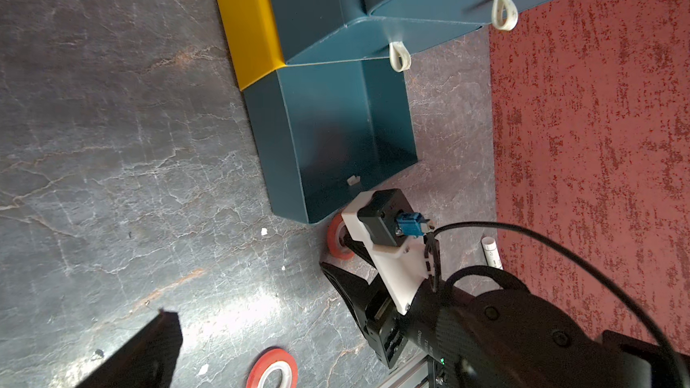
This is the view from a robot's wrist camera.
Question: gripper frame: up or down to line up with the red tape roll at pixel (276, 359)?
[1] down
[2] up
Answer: 1

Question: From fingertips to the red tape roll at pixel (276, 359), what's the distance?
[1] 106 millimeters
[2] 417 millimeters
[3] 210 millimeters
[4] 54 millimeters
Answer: 3

